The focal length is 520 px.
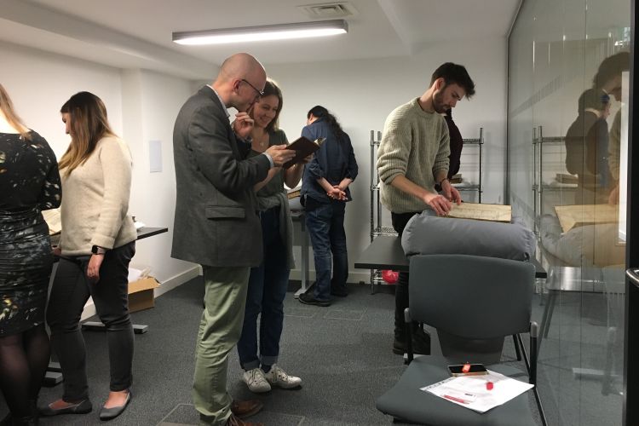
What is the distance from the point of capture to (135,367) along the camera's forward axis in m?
2.92

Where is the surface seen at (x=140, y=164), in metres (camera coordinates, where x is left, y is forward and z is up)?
(1.55, 4.48, 0.42)

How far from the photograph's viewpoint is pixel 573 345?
1699 millimetres

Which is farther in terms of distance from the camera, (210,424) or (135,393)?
(135,393)

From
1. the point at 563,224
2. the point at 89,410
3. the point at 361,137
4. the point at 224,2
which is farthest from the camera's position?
the point at 361,137

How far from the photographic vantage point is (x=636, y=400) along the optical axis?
109 cm

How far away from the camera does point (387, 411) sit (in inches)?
61.1

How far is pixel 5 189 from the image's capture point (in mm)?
1925

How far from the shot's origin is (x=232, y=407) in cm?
229

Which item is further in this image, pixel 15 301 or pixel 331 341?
pixel 331 341

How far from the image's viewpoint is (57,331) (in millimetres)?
2311

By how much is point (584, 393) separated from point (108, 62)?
3.91m

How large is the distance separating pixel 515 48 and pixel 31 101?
11.2ft

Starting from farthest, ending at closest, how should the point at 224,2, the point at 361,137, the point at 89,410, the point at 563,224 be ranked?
the point at 361,137 → the point at 224,2 → the point at 89,410 → the point at 563,224

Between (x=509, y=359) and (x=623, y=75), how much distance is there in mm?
2285

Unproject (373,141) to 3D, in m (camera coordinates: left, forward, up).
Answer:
(-0.48, 4.57, 0.63)

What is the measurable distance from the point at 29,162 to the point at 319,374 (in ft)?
5.73

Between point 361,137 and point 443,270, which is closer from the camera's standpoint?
point 443,270

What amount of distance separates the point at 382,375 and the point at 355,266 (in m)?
1.04

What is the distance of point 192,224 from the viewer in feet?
5.89

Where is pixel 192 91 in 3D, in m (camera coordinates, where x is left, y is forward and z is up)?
(1.27, 5.20, 1.21)

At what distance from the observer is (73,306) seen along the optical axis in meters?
2.30

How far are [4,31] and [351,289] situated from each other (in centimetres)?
320
